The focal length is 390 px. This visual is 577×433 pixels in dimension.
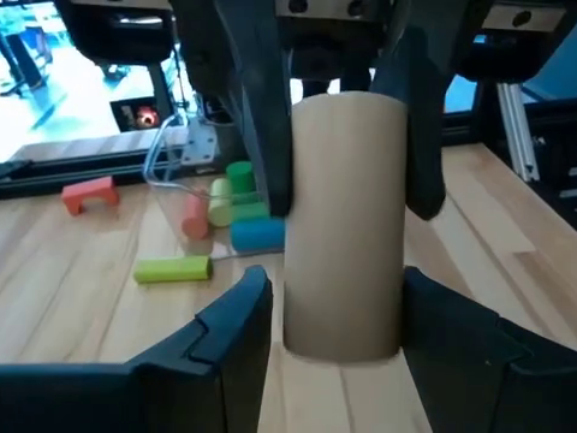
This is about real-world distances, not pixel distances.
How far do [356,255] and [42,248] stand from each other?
0.49 metres

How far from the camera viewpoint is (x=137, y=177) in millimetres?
564

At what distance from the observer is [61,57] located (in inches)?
149.29

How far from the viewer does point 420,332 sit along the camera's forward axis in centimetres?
8.6

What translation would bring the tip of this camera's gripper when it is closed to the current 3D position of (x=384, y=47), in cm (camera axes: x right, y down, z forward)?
(2.4, -8.4, 3.7)

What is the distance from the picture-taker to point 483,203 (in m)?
0.45

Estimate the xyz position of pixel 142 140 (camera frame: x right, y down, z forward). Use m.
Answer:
(-0.251, -0.131, 0.674)

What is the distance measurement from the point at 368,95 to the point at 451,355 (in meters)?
0.06

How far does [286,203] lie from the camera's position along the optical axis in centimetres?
9.1

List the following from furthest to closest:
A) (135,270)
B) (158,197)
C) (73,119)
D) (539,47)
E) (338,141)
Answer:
1. (73,119)
2. (158,197)
3. (135,270)
4. (539,47)
5. (338,141)

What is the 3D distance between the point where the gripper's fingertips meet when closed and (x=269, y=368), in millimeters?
227

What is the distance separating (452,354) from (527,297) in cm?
32.7

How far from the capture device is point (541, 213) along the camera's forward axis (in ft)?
1.40

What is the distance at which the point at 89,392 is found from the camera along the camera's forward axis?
3.6 centimetres

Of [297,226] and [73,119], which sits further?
[73,119]

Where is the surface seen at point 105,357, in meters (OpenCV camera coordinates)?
(-0.157, 0.121, 0.334)

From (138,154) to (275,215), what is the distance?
56.8cm

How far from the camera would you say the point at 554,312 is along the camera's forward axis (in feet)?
1.06

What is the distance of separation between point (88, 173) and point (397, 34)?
555 millimetres

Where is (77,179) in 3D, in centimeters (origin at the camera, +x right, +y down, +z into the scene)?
(-30.1, -5.2, 55.9)

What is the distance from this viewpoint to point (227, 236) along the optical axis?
45.0cm

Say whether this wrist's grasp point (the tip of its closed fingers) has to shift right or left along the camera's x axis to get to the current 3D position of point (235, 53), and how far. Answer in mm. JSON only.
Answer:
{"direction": "left", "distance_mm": 27}

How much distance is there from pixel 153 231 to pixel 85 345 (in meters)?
0.16

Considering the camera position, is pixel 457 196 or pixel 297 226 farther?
pixel 457 196

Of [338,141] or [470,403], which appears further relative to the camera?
[338,141]

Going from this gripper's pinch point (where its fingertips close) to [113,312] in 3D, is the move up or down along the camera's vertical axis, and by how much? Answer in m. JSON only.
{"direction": "down", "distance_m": 0.072}

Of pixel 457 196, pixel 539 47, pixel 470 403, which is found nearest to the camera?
pixel 470 403
